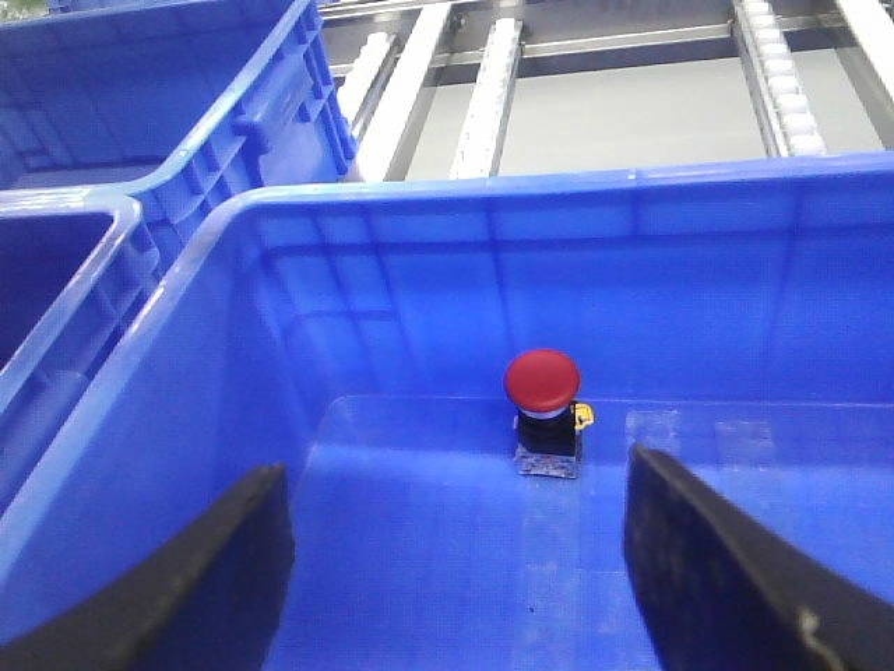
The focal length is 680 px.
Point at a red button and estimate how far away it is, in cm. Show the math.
Pixel: (541, 380)
Edges: (504, 380), (580, 380)
Size in pixels = 580 - 504 = 76 px
True size ≈ 3.7 cm
Depth = focal length * true size / size in pixels = 680 * 3.7 / 76 = 33.1 cm
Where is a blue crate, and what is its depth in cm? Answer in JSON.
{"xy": [333, 332], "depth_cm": 40.5}
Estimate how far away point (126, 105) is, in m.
0.693
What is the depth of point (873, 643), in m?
0.063
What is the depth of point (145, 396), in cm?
27.9
